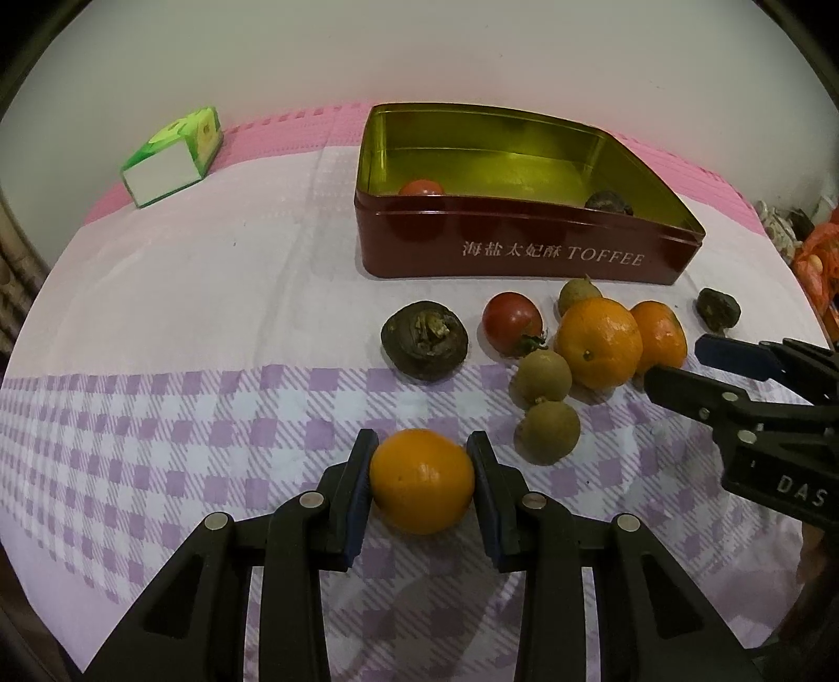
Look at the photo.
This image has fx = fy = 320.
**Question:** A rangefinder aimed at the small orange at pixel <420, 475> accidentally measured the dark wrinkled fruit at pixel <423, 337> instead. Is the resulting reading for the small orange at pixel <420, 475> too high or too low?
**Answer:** too high

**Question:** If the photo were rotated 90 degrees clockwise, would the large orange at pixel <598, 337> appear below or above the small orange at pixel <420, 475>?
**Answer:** below

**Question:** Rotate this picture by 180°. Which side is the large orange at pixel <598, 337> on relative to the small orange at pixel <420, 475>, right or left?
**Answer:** left

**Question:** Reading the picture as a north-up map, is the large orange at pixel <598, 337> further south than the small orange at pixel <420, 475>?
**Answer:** no

